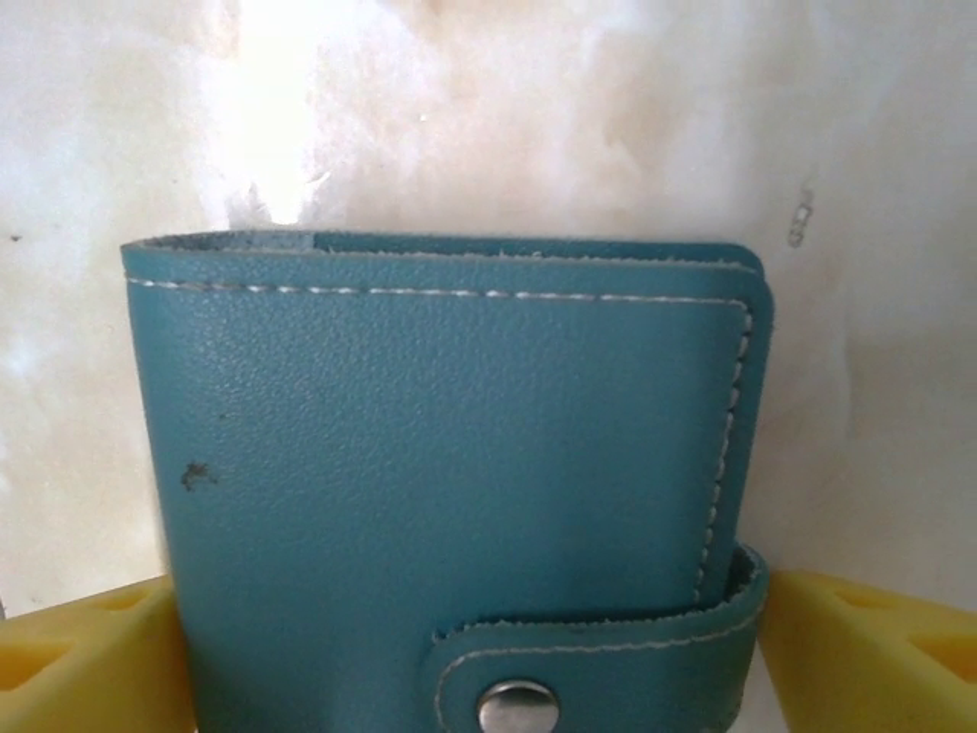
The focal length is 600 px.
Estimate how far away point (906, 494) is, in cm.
8.4
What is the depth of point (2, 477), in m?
0.09
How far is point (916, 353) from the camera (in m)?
0.08
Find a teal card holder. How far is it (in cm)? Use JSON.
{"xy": [458, 458], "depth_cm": 6.5}
